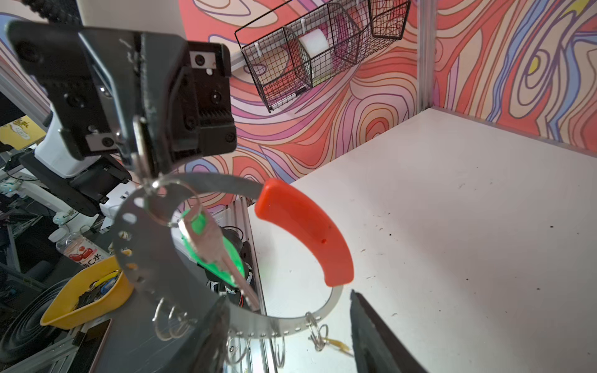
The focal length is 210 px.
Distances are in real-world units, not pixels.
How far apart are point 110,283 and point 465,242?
36.24 inches

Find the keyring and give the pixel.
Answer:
(151, 258)

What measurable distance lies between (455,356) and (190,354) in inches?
15.30

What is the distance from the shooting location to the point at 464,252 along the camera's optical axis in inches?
14.77

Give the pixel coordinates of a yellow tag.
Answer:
[336,343]

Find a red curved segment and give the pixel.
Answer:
(303, 232)

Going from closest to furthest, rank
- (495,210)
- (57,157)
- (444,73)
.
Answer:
(57,157) → (495,210) → (444,73)

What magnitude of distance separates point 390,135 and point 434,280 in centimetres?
47.3

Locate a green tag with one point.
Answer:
(232,252)

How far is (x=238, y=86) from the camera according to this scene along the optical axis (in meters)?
0.588

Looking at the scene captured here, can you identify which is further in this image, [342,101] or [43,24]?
[342,101]

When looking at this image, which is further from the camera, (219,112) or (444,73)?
(444,73)

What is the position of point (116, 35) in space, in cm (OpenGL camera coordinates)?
(-7.9, 6.7, -9.8)

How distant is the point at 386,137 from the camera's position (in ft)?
2.307

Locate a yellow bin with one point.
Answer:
[87, 297]

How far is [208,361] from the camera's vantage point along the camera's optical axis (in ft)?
0.228

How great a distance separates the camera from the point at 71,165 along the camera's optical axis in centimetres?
29.7

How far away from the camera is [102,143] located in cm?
13.4

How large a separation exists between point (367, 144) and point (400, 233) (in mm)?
354

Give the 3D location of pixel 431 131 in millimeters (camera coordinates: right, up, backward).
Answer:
(449, 159, -643)

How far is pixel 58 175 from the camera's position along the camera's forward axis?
1.030 feet

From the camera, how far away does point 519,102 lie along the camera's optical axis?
20.49 inches
